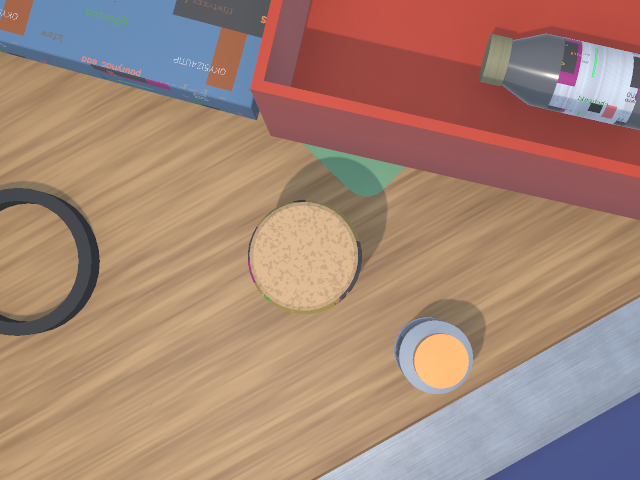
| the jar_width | 2.3 inches. |
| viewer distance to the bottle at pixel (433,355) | 23.7 inches. |
